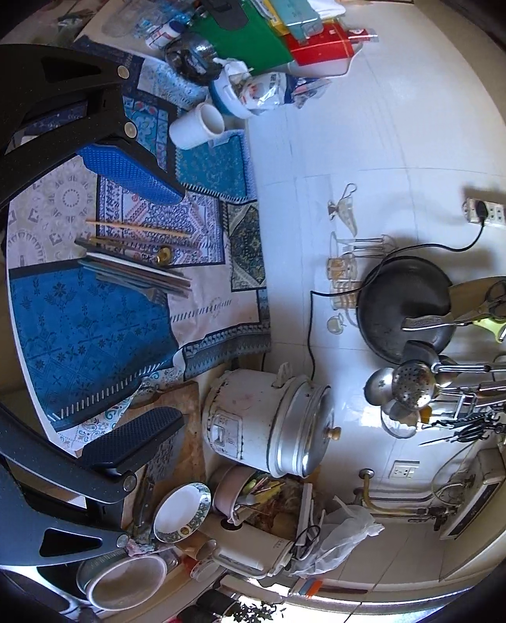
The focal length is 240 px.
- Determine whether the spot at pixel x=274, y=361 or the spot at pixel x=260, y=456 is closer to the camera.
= spot at pixel x=260, y=456
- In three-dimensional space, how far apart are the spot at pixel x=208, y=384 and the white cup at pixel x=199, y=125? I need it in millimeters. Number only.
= 583
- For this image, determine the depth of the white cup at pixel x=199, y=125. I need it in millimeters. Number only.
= 371
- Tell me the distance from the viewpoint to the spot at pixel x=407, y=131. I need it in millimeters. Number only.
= 381
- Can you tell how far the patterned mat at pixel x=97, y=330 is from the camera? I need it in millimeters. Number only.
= 323
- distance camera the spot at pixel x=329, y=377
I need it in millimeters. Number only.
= 600
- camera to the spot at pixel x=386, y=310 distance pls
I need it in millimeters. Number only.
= 443
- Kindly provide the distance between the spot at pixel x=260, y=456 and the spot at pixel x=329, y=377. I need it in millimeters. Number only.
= 287
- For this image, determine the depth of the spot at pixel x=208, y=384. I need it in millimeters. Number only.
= 564
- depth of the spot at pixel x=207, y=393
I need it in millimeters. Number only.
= 559
